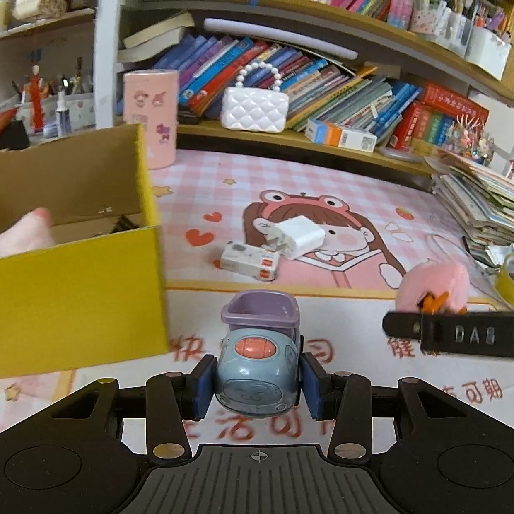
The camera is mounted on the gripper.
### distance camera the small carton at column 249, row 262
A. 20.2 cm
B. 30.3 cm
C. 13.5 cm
B

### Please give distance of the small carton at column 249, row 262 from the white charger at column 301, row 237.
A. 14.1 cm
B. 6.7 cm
B

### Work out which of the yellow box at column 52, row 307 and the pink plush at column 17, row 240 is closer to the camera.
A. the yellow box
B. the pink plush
A

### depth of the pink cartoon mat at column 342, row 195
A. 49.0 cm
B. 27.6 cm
A

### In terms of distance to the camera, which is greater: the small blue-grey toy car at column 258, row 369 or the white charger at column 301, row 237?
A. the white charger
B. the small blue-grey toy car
A

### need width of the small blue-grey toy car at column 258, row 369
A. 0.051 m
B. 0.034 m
B

